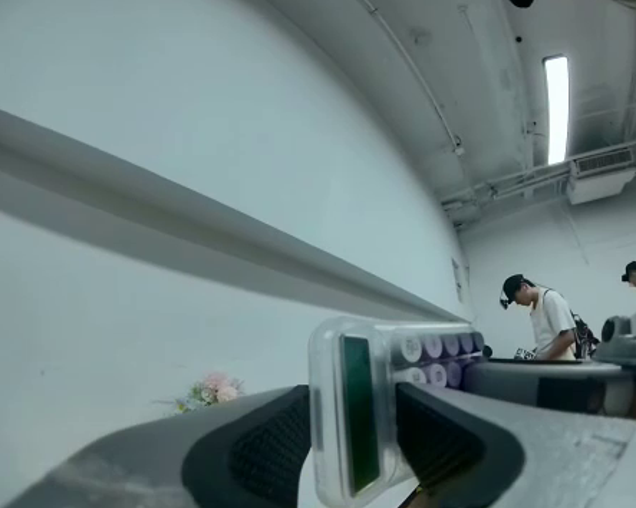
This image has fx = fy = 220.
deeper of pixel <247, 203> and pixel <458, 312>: pixel <458, 312>
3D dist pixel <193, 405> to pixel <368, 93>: 215.2 centimeters
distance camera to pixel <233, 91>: 63.8 centimeters
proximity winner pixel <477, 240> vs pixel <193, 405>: pixel <193, 405>
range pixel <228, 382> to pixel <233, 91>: 86.1 centimeters
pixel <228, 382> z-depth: 41.9 centimeters
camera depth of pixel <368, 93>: 158.5 centimeters
